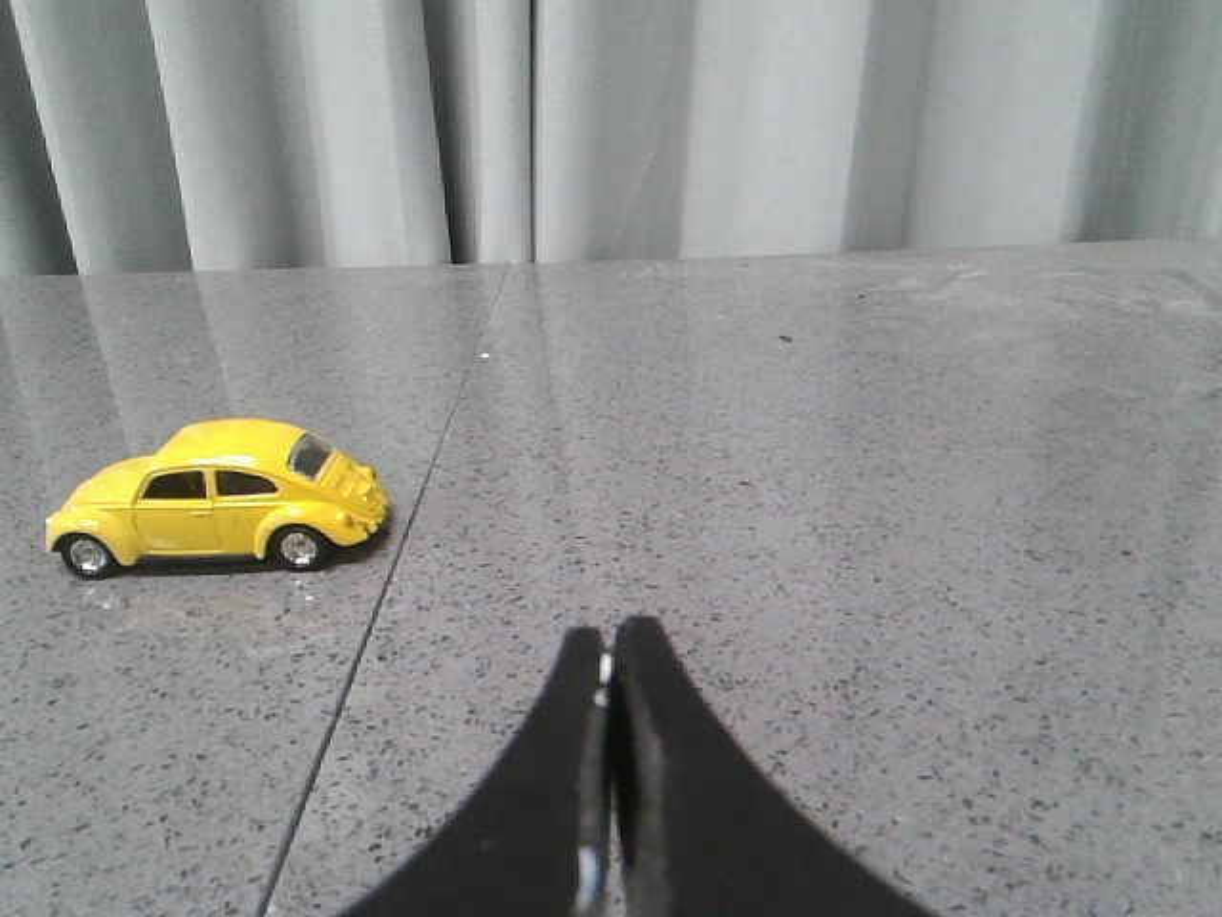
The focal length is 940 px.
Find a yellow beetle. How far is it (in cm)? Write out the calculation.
Position in the image: (235, 488)
Edge pixels: (213, 421), (219, 557)
Span in pixels = √((219 - 213)² + (557 - 421)²) = 136 px
Actual span ≈ 4.8 cm
Distance = focal length × actual span / span in pixels = 940 × 4.8 / 136 = 33.2 cm
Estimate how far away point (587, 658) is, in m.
0.102
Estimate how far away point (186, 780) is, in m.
0.226
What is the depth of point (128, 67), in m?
0.668
